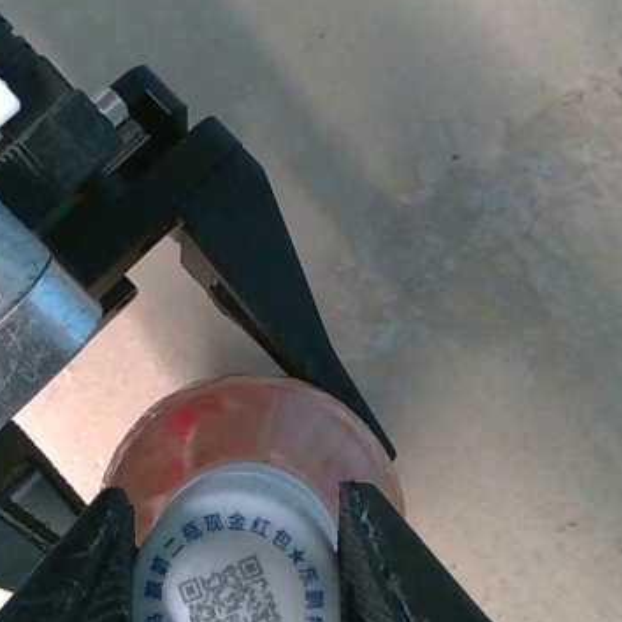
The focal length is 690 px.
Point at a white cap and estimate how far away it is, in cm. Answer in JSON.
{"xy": [238, 615], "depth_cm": 8.8}
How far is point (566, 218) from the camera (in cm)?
28.4
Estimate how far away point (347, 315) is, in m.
0.28
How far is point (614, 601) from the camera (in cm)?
25.6
